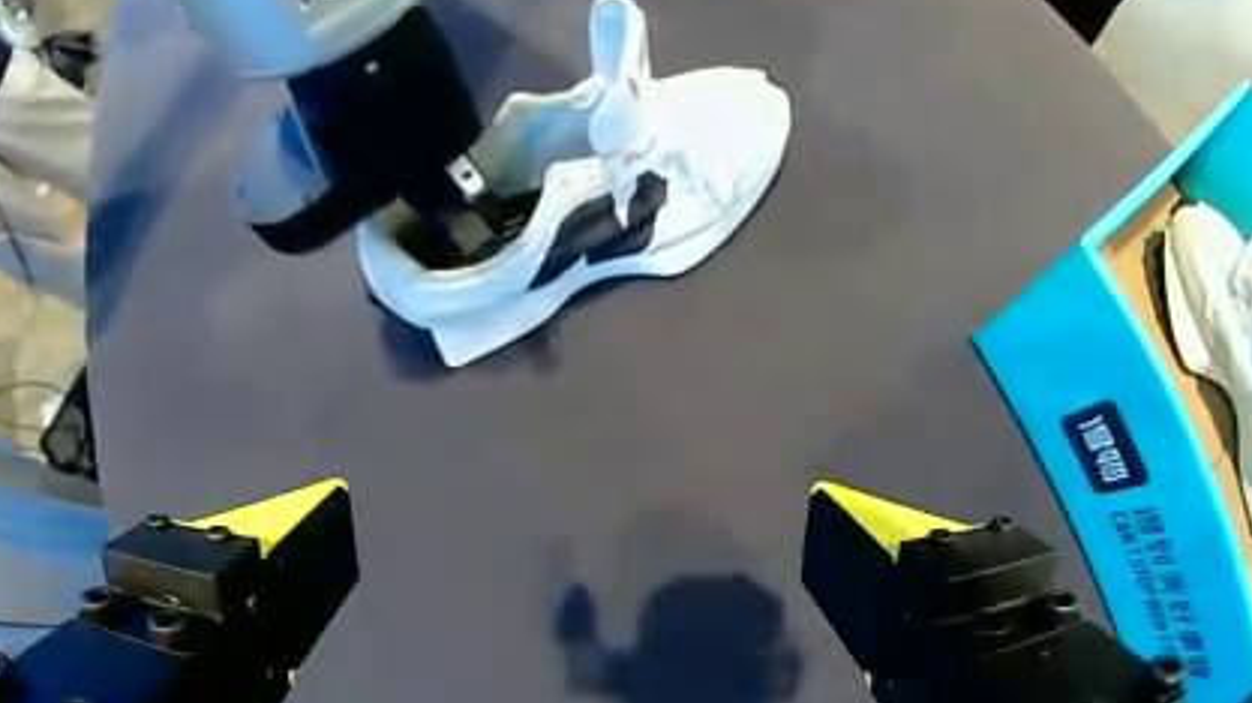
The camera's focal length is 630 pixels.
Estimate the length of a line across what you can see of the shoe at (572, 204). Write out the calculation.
Physical size ≈ 24.8 cm
Edge pixels: (433, 337), (714, 70)
Apparent size = √((714 − 433)² + (337 − 70)²) = 388 px
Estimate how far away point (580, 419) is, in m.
0.376
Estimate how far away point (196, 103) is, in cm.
54.8
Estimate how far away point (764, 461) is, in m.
0.350
